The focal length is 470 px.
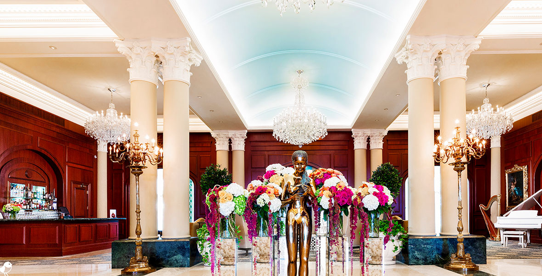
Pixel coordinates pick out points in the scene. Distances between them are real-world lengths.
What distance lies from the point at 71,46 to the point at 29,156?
6164 millimetres

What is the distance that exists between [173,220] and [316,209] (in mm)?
4291

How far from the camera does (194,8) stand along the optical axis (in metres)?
7.95

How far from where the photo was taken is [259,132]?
1814 centimetres

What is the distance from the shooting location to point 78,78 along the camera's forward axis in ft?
40.4

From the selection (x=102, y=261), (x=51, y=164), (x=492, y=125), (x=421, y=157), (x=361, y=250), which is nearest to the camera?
(x=361, y=250)

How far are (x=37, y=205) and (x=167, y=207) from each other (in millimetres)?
7117

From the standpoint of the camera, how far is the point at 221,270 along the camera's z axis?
4155mm

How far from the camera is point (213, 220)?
438 cm

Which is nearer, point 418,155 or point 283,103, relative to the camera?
point 418,155

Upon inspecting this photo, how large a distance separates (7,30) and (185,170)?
3844mm

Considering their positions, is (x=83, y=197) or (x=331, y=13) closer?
(x=331, y=13)

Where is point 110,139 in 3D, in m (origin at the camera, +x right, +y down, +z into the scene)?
(-4.31, 0.05, 13.12)

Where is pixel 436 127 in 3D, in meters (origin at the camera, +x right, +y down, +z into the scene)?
(6.26, -0.38, 17.56)

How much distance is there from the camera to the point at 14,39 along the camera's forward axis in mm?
8428

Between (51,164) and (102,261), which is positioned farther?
(51,164)

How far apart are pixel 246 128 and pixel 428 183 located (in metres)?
10.0

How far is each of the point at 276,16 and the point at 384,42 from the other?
2.24m

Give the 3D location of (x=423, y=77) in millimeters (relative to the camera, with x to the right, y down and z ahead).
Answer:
(2605, -1037, 7976)

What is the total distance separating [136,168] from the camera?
7.52m

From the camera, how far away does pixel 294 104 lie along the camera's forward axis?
48.8 ft

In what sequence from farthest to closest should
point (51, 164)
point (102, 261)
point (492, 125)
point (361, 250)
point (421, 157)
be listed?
point (51, 164)
point (492, 125)
point (102, 261)
point (421, 157)
point (361, 250)

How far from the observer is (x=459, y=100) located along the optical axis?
7866 millimetres
